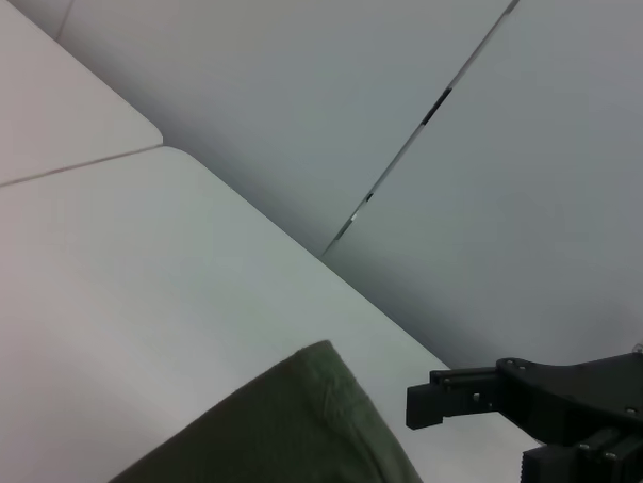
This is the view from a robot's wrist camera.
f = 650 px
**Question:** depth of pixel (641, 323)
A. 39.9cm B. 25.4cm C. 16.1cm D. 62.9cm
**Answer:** D

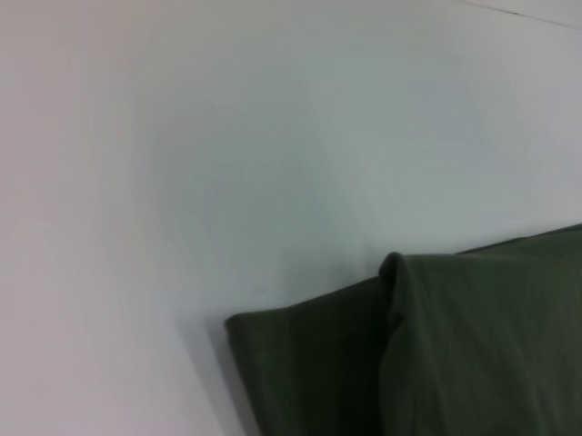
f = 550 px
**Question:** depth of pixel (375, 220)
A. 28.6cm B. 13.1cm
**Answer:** A

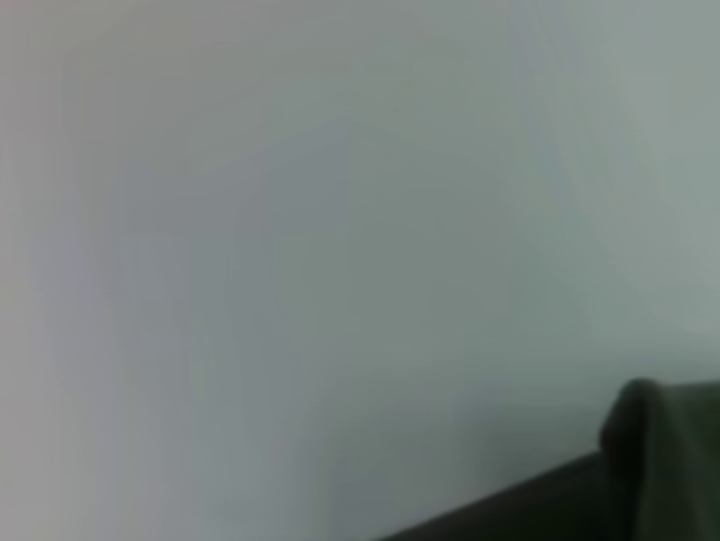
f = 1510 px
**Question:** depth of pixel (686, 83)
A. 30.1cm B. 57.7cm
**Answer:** A

